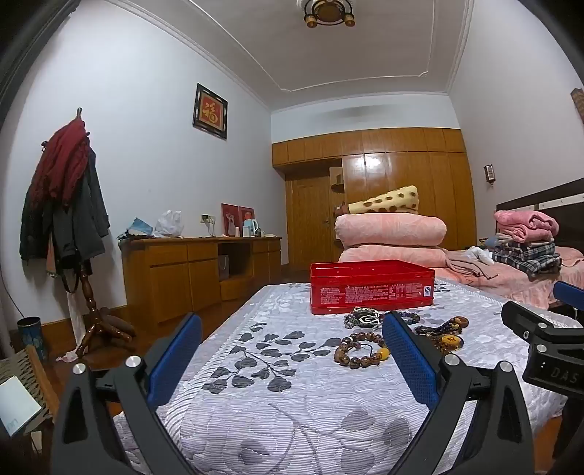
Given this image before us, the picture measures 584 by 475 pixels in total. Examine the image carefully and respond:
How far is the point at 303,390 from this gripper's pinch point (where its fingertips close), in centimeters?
9.9

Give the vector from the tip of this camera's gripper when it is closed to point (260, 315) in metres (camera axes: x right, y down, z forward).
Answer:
(-0.056, 0.083, 0.253)

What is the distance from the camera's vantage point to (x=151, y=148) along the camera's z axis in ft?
5.521

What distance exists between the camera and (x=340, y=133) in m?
3.530

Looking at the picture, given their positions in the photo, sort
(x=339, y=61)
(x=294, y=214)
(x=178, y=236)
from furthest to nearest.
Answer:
(x=294, y=214) > (x=339, y=61) > (x=178, y=236)

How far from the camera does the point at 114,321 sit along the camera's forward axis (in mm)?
1107

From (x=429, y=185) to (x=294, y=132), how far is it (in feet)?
8.573

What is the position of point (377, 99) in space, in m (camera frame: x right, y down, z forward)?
(1.573, -2.741, 3.248)

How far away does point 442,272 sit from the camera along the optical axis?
3.100 ft

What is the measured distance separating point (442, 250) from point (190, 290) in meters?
1.830

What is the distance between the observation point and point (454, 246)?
2.912 m

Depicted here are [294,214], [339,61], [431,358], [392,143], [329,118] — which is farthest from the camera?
[294,214]

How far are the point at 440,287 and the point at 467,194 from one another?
11.623ft

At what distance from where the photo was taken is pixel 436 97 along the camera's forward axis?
2812 mm

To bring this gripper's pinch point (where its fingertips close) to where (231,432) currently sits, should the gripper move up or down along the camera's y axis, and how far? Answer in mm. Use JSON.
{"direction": "down", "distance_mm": 95}

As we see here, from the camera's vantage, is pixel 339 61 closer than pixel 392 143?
Yes

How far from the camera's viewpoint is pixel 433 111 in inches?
113.17

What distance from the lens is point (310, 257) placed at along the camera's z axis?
431.5 centimetres

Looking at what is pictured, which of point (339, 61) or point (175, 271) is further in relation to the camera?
point (339, 61)

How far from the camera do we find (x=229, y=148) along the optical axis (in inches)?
111.21

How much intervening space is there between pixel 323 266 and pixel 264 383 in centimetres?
44.2

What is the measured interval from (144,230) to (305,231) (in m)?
3.174

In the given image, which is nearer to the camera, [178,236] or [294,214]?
[178,236]

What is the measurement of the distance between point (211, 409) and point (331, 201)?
164.16 inches

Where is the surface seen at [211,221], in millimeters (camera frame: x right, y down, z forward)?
(-960, -325, 2534)

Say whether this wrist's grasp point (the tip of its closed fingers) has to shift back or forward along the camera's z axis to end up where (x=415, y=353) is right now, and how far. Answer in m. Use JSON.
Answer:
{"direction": "back", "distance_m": 0.059}

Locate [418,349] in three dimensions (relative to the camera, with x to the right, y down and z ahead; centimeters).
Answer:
(5.0, 4.0, 7.2)
